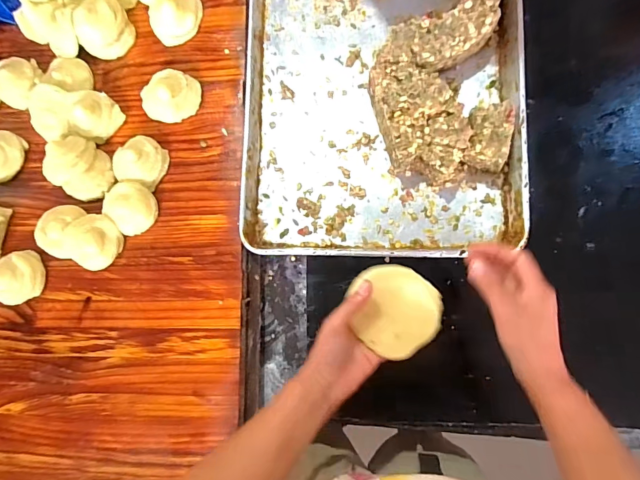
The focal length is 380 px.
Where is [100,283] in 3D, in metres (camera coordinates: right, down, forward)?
(-0.339, 0.067, 0.586)

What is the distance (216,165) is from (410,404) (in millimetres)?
468

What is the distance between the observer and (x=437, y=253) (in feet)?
1.759

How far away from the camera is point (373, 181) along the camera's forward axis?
1.966 feet

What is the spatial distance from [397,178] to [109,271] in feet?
1.539

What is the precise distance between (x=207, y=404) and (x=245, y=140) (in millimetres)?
390

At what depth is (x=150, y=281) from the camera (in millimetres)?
581

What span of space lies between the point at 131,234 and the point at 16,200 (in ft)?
0.711

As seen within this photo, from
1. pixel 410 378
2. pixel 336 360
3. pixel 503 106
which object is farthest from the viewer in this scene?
pixel 410 378

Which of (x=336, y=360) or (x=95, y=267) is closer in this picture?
(x=336, y=360)

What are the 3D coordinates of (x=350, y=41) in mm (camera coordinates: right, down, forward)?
(50, -326, 631)

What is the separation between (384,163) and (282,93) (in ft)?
0.658

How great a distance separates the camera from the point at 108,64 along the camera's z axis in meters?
0.628

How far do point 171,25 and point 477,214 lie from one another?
1.827ft

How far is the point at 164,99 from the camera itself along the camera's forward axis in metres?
0.576

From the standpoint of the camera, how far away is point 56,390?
574 millimetres

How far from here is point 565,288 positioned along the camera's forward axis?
0.557m

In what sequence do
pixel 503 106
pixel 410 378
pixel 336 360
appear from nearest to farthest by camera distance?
pixel 336 360, pixel 503 106, pixel 410 378

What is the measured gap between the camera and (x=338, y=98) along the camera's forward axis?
0.620 meters

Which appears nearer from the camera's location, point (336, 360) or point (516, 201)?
point (336, 360)

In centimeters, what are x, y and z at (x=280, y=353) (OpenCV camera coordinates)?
(-6.2, 17.7, 59.9)

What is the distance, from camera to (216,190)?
58.7 cm
